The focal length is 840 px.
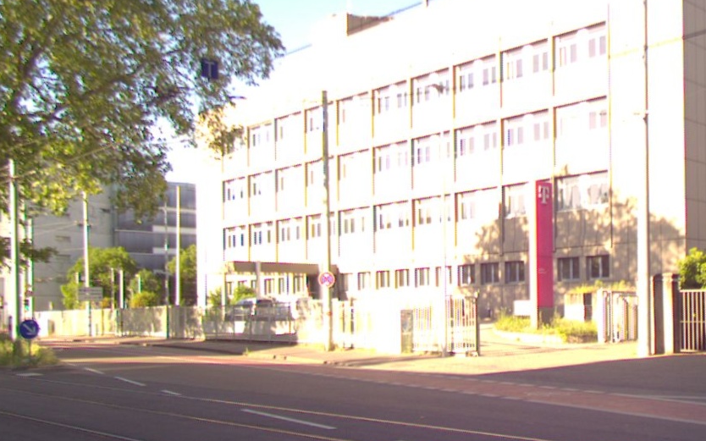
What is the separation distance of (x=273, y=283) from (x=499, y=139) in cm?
2971

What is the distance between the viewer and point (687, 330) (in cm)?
2502

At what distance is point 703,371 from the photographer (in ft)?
63.4

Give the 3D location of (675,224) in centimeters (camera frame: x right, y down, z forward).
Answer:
(1902, 12, 4780)

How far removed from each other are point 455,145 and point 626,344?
110 ft

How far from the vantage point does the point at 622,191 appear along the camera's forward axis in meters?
51.0

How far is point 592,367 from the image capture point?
22.0 m

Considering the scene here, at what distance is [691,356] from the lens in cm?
2353

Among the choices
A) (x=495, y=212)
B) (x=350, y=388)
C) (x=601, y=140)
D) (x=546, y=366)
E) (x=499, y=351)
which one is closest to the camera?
(x=350, y=388)

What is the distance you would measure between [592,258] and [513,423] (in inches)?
1723

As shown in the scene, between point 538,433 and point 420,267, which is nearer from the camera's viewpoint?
point 538,433

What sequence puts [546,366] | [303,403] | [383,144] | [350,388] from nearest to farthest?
1. [303,403]
2. [350,388]
3. [546,366]
4. [383,144]

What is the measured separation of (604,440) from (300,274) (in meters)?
62.0

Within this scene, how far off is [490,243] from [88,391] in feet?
143

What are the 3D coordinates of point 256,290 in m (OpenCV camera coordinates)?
(-7.30, 5.42, 68.03)

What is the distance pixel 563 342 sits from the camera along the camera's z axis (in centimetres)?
3167

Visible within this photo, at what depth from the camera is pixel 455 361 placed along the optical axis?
1044 inches

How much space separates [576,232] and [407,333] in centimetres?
2749

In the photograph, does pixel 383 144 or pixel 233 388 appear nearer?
pixel 233 388

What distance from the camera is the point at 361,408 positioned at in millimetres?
13641

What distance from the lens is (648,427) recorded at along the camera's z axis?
33.5 feet

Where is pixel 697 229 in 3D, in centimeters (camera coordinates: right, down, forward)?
(2062, 40, 4838)
